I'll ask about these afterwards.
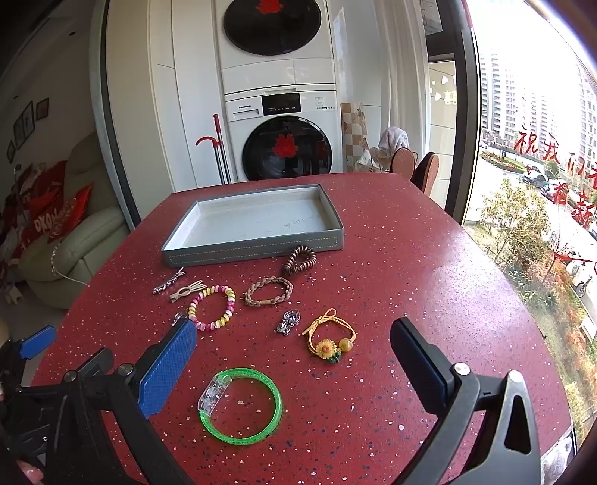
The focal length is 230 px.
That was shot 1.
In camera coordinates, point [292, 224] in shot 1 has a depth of 0.41 m.
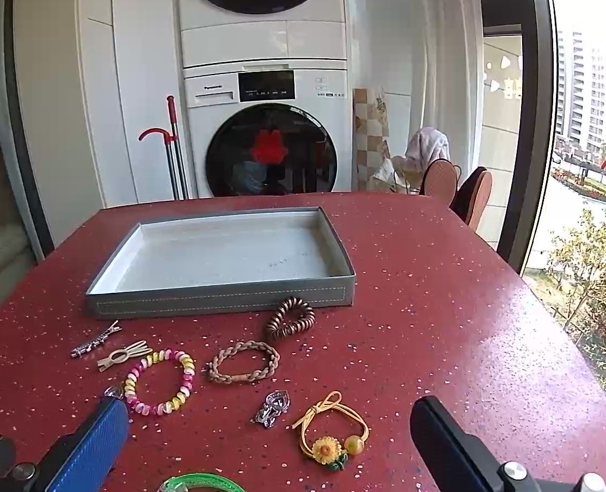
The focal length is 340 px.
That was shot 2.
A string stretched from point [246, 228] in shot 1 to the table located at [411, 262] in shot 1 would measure 0.29 m.
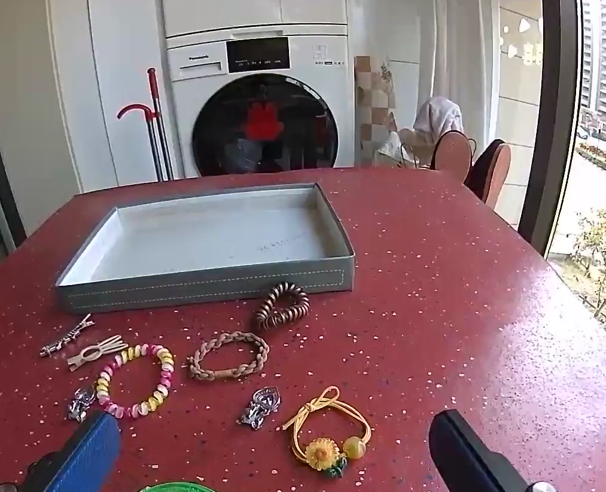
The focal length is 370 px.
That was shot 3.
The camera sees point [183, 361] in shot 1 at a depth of 0.09 m.
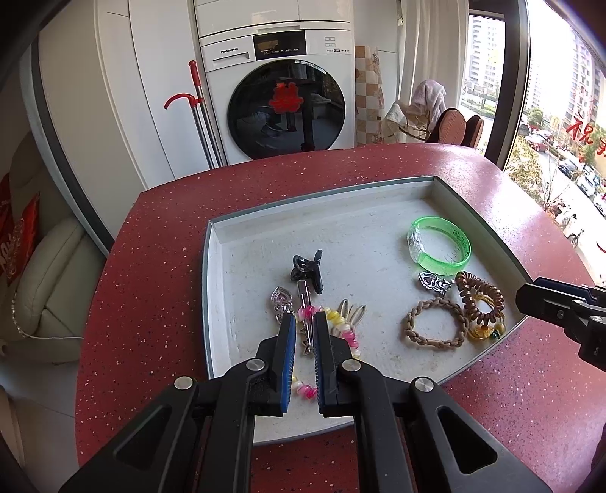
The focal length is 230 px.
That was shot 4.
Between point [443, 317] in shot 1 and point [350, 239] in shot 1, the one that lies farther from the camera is point [350, 239] in shot 1.
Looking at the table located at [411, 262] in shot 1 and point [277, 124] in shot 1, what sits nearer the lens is the table located at [411, 262] in shot 1.
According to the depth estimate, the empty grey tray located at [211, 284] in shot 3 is 0.32 m from the camera.
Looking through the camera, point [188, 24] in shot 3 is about 1.00 m away.
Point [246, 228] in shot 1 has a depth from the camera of 0.42 m.
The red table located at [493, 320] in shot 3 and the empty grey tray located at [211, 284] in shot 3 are 0.26 m apart.
